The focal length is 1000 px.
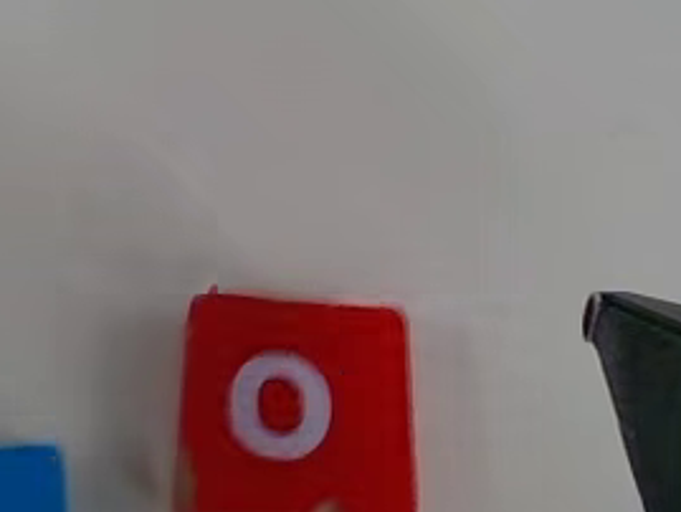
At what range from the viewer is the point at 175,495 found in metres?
0.133

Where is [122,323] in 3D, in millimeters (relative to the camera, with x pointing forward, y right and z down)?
(148, -33, 10)

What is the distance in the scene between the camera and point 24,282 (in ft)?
0.482

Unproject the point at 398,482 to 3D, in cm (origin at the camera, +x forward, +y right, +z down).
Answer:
(13.3, 0.7, 3.0)

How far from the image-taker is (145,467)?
14.0cm

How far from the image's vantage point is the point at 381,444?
135mm

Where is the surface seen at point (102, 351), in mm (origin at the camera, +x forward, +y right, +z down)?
(146, -35, 14)

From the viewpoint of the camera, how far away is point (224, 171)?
165 millimetres

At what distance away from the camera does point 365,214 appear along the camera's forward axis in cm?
16.8

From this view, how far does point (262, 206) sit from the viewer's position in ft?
0.537

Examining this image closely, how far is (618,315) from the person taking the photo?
10.3cm

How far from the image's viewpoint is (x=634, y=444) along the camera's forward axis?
0.331ft
